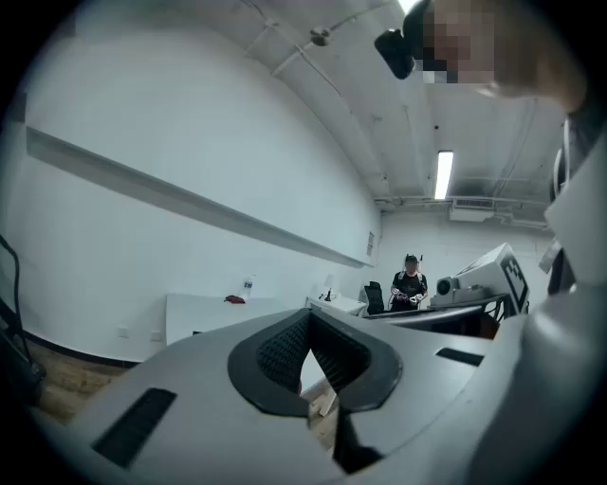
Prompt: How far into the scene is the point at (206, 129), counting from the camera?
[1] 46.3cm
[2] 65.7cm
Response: 2

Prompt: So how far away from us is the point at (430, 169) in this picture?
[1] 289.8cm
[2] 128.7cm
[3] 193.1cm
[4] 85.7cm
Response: 3

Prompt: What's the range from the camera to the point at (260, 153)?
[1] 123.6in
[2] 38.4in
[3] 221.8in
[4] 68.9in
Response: 2

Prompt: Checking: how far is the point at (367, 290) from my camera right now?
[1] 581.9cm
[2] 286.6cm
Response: 2

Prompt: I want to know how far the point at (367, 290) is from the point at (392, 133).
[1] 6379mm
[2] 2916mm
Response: 2

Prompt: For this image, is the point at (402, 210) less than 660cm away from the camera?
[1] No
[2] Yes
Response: 2

